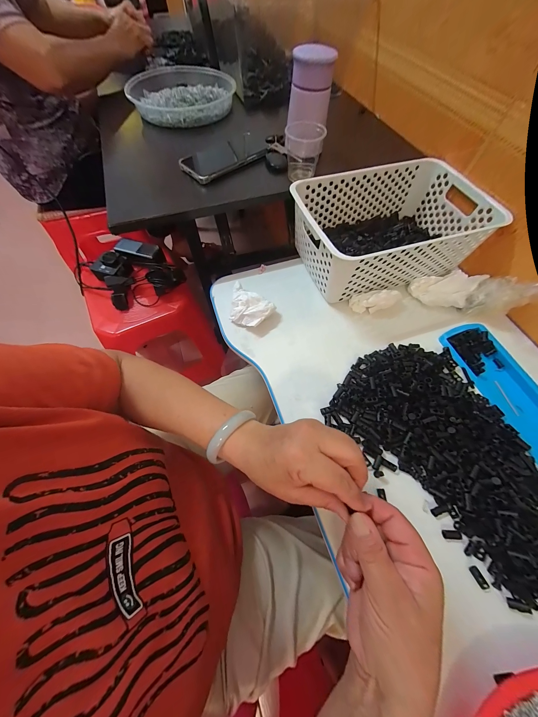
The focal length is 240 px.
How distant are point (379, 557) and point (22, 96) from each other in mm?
1169

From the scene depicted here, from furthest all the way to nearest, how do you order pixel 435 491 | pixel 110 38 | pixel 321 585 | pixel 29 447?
1. pixel 110 38
2. pixel 321 585
3. pixel 435 491
4. pixel 29 447

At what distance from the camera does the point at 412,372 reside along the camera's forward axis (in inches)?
13.94

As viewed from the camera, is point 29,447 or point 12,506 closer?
point 12,506

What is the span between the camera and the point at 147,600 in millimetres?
199

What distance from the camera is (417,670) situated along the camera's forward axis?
152 mm

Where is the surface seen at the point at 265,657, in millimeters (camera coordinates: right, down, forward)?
(-5, 409, 328)

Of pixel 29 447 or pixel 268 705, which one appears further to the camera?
pixel 268 705

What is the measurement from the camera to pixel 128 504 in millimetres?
222

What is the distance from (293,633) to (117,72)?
49.78 inches

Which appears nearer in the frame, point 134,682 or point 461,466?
point 134,682

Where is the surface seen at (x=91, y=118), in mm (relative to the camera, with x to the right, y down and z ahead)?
(-574, -780, 777)

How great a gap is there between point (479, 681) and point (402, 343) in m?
0.37

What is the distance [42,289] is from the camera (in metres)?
1.83

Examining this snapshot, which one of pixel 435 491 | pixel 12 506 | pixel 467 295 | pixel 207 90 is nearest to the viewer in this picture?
pixel 12 506

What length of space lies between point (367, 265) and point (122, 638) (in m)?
0.45

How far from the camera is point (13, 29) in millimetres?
476

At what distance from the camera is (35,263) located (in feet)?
5.82

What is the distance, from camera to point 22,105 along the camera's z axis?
0.62m

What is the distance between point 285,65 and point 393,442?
2.820ft

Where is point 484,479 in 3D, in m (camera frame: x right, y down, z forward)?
(0.262, 0.147, 0.292)

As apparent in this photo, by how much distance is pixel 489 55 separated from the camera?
0.34 metres

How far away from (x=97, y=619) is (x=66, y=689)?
28 mm
